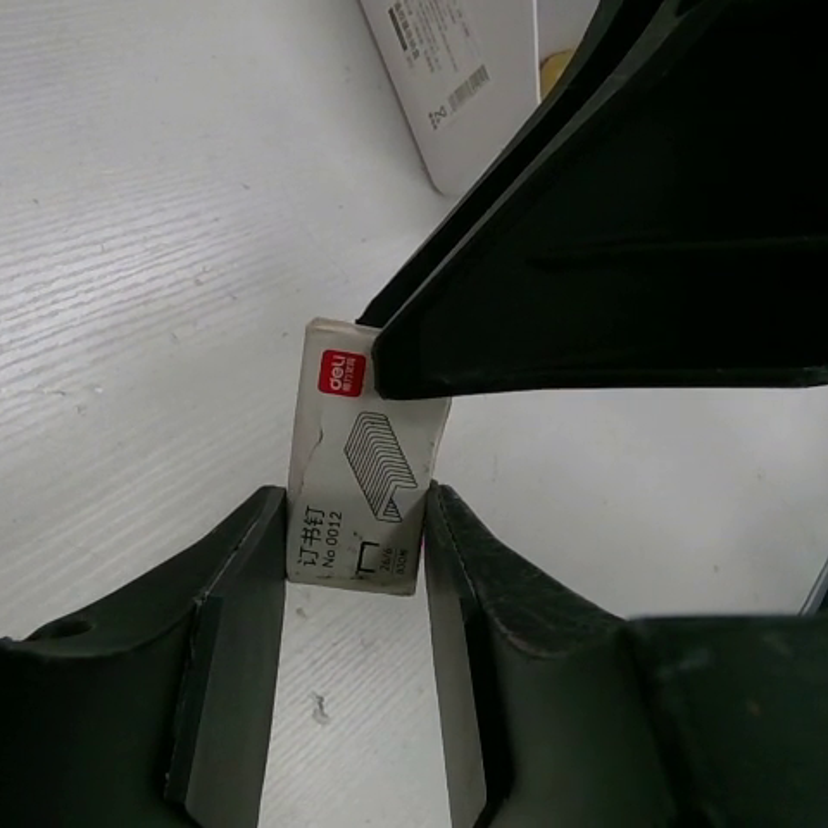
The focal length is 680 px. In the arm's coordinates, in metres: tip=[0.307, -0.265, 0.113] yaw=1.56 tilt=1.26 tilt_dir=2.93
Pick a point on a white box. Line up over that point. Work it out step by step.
White box: at (463, 59)
Spot straight below the gripper: (354, 497)
Error right in the image ≈ 0.082 m
Error up in the image ≈ 0.214 m
Image right, in the arm's axes = (cos(yaw), sin(yaw)) = (cos(1.56), sin(1.56)) = (0.011, 1.000)
Image up, in the arm's axes = (-sin(yaw), cos(yaw)) = (-1.000, 0.011)
Move = error right · image right + error up · image up = 0.082 · (0.011, 1.000) + 0.214 · (-1.000, 0.011) = (-0.213, 0.084) m
New position = tip + move = (0.307, -0.265) + (-0.213, 0.084) = (0.094, -0.181) m
Distance to move = √((-0.213)² + 0.084²) = 0.229 m
Already lined up (within 0.02 m)? 0.229 ≥ 0.02, so no
